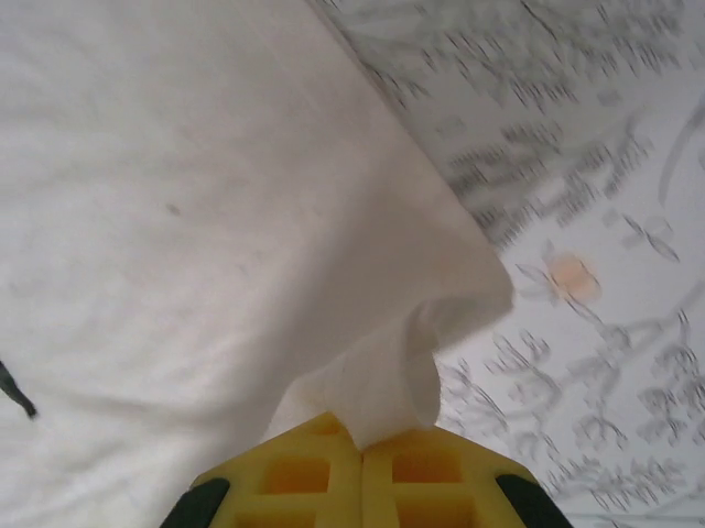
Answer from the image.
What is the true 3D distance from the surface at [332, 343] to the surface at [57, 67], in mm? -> 140 mm
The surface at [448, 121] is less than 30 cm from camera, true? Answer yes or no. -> yes
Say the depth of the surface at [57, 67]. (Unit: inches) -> 6.0 in
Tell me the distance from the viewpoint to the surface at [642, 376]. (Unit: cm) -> 14.5 cm
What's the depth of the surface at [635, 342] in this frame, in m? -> 0.143 m
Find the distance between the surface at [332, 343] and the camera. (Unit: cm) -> 16.0 cm
